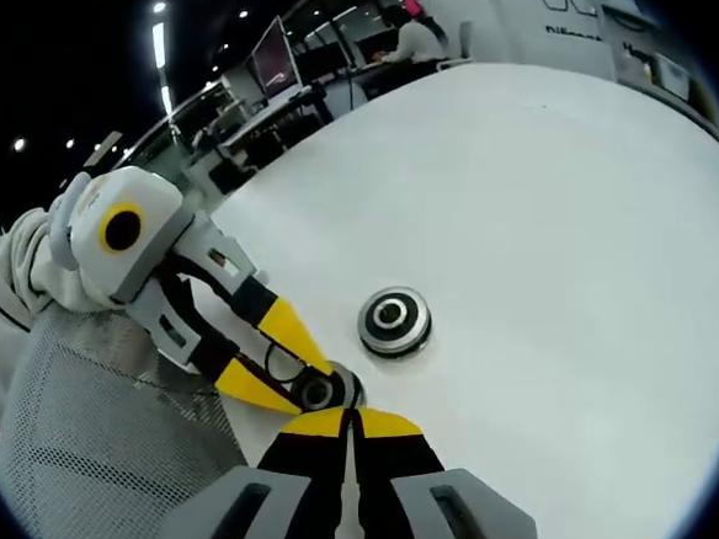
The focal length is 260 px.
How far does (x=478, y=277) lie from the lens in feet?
0.524

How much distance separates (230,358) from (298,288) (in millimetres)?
107

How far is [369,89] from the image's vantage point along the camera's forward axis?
1698 millimetres

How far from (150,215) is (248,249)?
20.5 centimetres

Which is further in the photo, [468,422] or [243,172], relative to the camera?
[243,172]

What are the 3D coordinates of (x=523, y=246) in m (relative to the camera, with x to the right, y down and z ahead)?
(0.117, -0.017, 0.159)

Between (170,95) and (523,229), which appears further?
(170,95)

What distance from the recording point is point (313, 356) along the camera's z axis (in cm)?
12.7

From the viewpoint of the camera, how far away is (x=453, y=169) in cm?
25.2

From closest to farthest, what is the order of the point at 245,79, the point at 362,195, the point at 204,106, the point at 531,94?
1. the point at 362,195
2. the point at 531,94
3. the point at 204,106
4. the point at 245,79

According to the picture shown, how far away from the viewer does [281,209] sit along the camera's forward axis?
0.341 meters

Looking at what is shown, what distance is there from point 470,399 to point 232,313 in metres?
0.224

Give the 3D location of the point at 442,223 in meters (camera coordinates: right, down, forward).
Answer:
(0.069, -0.038, 0.205)

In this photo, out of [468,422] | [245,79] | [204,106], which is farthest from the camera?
[245,79]

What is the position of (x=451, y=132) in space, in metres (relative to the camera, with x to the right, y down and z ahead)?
(0.131, -0.196, 0.318)

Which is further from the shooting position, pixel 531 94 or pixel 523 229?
pixel 531 94

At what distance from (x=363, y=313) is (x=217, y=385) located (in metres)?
0.094

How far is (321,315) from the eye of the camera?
0.190m

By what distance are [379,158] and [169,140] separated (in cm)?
526.7

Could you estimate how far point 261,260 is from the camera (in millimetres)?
275

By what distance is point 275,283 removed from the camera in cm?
23.8

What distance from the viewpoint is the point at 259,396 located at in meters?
0.115

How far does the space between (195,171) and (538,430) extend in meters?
4.157
